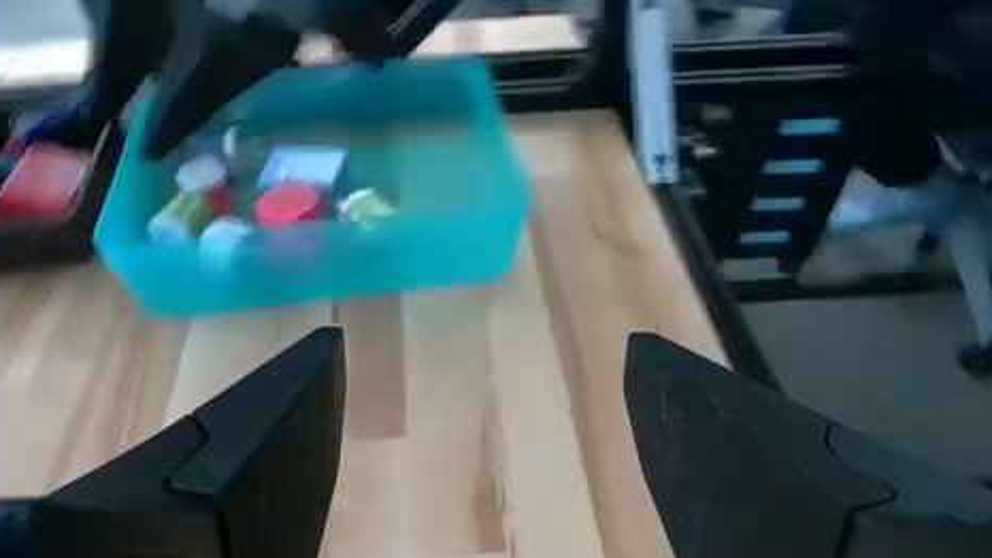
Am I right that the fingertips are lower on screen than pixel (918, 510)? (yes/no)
no
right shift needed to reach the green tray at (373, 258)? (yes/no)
no
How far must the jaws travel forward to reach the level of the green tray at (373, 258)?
about 294 millimetres
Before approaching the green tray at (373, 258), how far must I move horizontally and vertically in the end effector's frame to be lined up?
left 40 millimetres; down 89 millimetres
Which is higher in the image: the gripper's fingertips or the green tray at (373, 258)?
the green tray at (373, 258)
